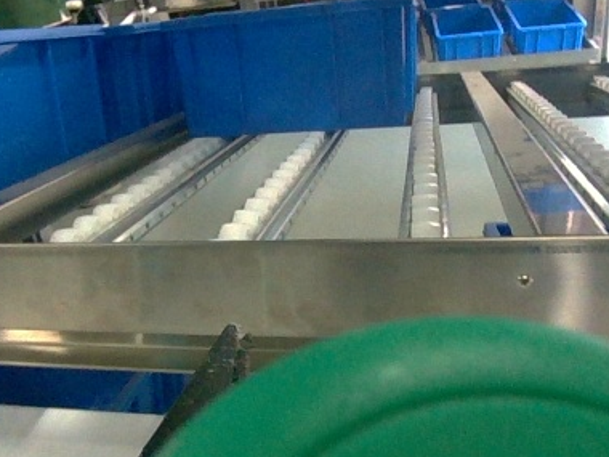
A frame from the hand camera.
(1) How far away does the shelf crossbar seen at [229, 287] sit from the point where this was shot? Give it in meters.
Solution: 0.419 meters
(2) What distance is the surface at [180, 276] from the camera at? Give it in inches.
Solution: 16.7 inches
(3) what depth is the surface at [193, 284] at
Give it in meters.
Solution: 0.424 meters
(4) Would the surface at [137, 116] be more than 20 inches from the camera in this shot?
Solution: yep
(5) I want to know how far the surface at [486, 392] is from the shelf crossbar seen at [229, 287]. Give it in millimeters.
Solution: 365 millimeters
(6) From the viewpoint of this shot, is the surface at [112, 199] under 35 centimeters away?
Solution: nope
